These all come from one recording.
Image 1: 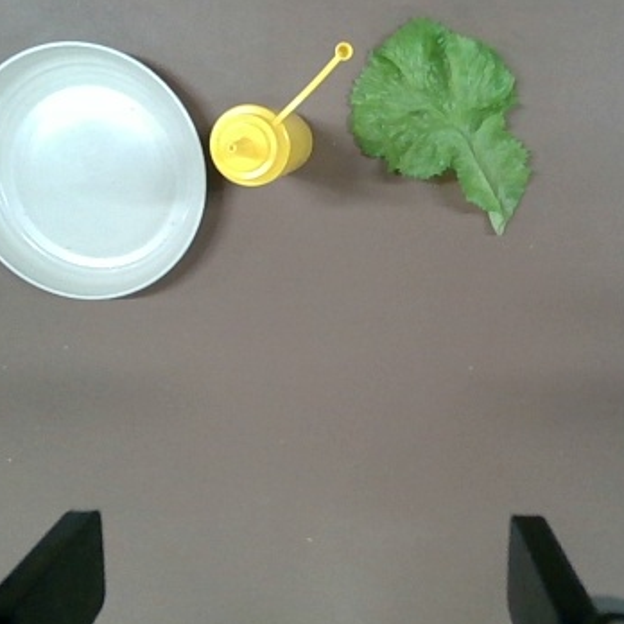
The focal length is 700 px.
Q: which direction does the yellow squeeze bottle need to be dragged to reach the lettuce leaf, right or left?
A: Right.
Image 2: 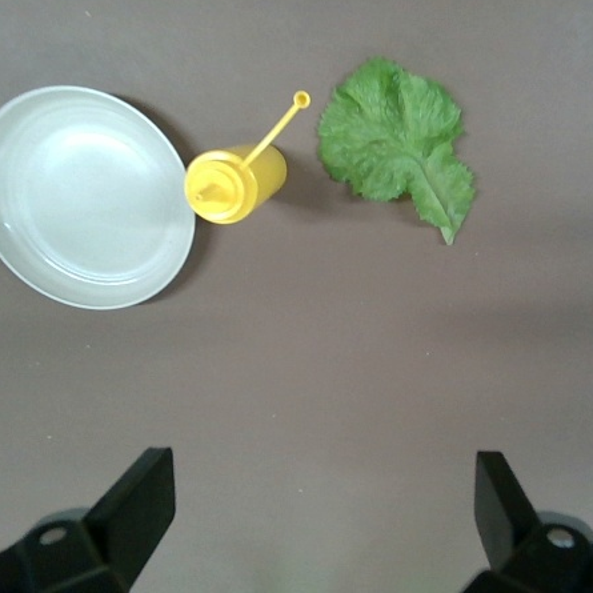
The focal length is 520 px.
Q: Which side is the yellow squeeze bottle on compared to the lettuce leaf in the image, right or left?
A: Left.
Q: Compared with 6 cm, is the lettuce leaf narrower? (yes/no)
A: No.
